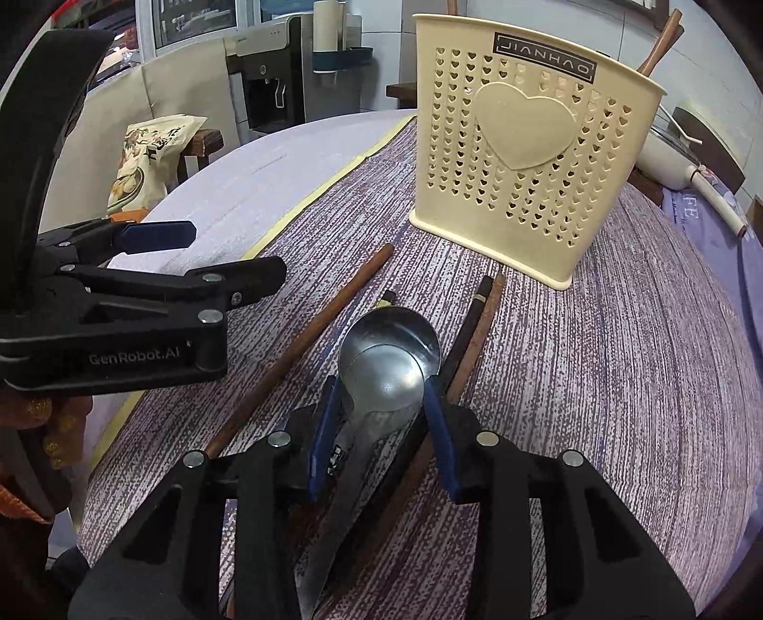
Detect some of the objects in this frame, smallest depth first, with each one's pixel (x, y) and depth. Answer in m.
- wooden chopstick: [416, 472]; 0.109 m
- cream plastic basket: [528, 140]; 0.125 m

